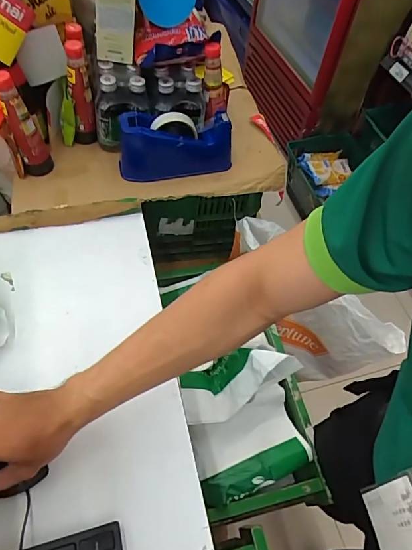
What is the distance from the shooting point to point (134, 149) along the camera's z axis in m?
0.720

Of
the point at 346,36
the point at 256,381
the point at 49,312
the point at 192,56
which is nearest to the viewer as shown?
the point at 49,312

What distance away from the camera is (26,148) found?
672 millimetres

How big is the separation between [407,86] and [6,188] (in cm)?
139.1

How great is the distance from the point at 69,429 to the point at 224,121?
539 millimetres

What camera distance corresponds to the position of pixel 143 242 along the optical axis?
64.2 cm

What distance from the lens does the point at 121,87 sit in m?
0.683

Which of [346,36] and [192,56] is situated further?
[346,36]

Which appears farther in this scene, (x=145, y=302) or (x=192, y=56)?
(x=192, y=56)

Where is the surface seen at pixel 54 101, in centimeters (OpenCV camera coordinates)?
(-28.2, -32.4, 71.6)

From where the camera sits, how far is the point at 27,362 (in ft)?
1.748

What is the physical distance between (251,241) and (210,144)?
0.208 m

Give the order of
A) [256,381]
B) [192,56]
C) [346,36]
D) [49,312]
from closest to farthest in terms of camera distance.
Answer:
[49,312], [256,381], [192,56], [346,36]

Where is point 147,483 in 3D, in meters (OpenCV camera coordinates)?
(-0.069, 0.246, 0.473)

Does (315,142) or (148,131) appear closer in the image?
(148,131)

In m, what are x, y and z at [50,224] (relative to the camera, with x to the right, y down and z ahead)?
(-0.258, -0.084, 0.643)

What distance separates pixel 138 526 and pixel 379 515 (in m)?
0.253

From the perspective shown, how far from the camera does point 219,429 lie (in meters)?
0.666

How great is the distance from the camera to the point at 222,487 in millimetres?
611

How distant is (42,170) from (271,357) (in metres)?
0.532

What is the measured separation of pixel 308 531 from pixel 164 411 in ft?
2.885

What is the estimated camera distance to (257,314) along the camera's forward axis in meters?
0.371

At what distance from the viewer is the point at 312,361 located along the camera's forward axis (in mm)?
1005
